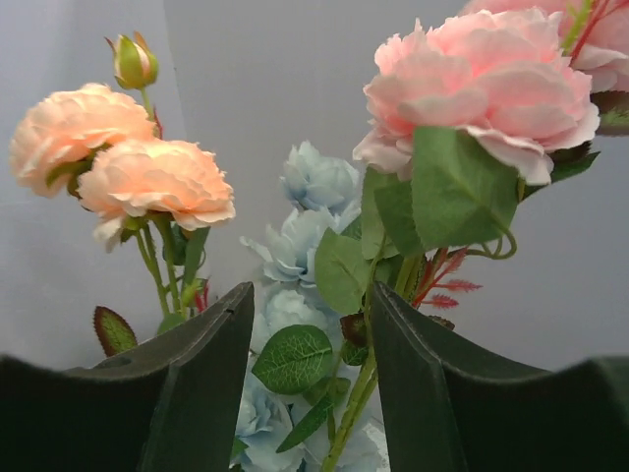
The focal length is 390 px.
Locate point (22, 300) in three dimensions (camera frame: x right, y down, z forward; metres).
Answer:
(-0.508, 0.104, 0.663)

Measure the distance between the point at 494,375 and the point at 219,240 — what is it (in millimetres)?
807

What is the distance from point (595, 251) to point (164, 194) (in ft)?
1.154

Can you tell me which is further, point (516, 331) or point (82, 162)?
point (516, 331)

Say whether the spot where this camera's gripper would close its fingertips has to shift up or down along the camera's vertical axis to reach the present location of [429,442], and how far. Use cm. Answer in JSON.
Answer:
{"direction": "down", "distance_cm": 1.8}

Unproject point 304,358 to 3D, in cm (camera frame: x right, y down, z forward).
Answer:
(-0.5, 5.3, 17.5)

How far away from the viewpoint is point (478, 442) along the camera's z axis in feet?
0.182

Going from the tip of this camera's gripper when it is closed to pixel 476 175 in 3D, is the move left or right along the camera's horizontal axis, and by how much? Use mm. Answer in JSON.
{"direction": "right", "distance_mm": 57}

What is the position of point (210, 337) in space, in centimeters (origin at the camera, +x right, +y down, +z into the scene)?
(-2.4, 2.3, 9.0)

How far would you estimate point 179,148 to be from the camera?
7.48 inches

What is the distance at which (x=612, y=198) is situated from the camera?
313 millimetres

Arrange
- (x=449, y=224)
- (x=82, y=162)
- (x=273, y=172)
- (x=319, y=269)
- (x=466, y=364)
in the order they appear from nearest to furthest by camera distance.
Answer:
(x=466, y=364), (x=449, y=224), (x=319, y=269), (x=82, y=162), (x=273, y=172)

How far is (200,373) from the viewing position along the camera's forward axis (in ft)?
0.264

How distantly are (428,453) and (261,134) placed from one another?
1.937ft

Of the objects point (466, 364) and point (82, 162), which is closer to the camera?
point (466, 364)

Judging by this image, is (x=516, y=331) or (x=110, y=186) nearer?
(x=110, y=186)

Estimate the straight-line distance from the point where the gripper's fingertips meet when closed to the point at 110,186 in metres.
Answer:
0.110

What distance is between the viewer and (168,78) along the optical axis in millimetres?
733

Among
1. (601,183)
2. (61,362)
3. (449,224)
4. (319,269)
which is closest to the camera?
(449,224)

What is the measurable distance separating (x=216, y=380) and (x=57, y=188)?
6.90 inches

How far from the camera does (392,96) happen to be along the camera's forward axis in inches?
5.04

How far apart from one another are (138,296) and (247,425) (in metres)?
0.700

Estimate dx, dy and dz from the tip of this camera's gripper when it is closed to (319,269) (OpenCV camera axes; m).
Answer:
(0.004, -0.006, 0.027)

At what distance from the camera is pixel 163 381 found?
0.062 meters

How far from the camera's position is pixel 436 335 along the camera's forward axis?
0.297ft

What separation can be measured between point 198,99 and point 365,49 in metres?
0.398

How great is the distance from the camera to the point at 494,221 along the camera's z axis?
0.448ft
